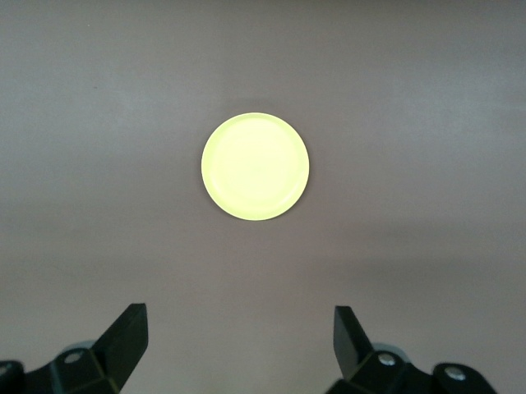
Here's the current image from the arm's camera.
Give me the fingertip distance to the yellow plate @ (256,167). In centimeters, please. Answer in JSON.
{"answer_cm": 40.9}
